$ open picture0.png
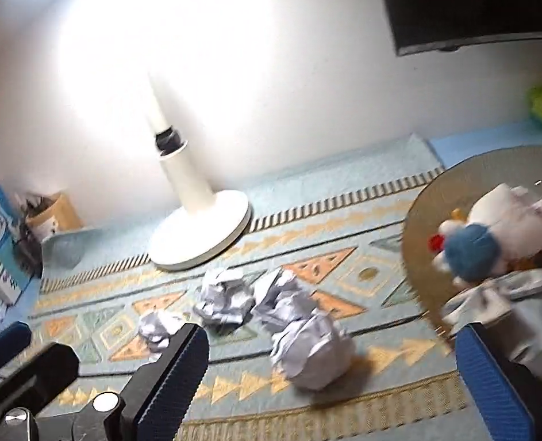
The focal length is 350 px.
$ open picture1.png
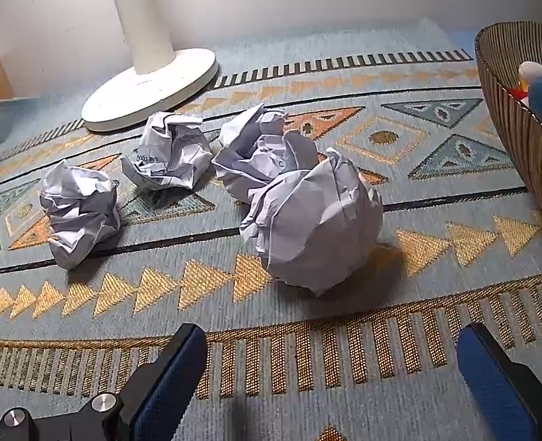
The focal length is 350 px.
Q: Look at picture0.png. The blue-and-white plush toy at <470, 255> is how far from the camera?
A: 193 millimeters
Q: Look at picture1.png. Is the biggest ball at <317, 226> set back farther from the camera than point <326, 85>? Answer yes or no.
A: no
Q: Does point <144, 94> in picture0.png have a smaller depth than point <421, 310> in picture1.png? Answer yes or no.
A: no
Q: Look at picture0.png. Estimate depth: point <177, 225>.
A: 496 millimeters
